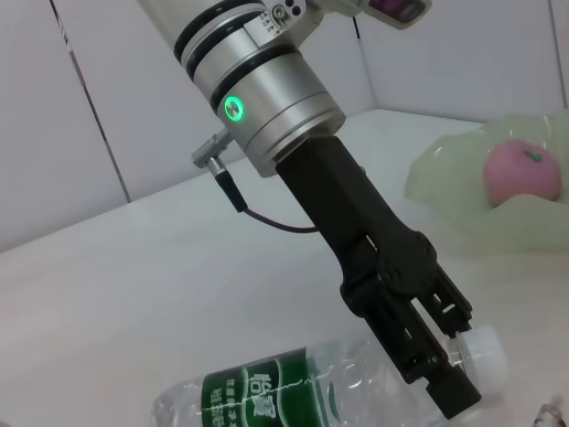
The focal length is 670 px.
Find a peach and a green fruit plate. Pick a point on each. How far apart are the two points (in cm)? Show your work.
Peach: at (523, 173), depth ≈ 54.6 cm
Green fruit plate: at (459, 196), depth ≈ 58.5 cm
Gap in the image plane ≈ 5.0 cm
Depth gap = 58.5 - 54.6 = 3.9 cm
Straight-line distance = √(gap in the image plane² + depth gap²) = √(5.0² + 3.9²) = 6.3 cm
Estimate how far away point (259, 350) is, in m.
0.466
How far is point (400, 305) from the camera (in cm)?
30.9
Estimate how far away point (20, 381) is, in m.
0.511
